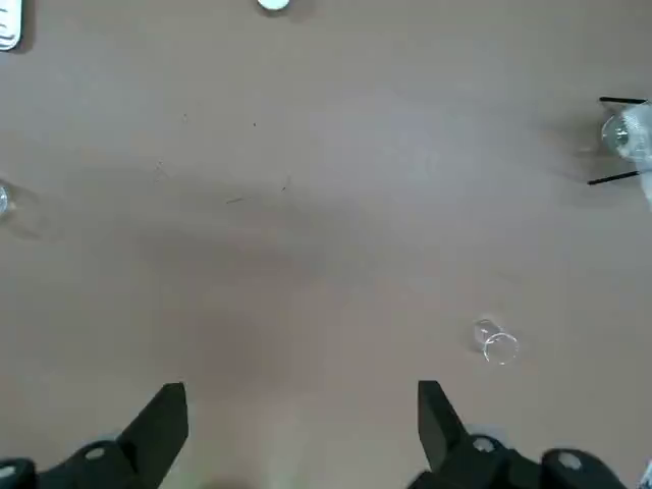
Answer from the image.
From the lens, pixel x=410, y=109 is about 22 in away.
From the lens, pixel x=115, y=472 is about 4 in away.
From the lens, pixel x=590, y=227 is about 23 in away.
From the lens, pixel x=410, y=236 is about 23 in away.
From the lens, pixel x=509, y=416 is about 25 in away.
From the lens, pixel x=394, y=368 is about 25 in away.
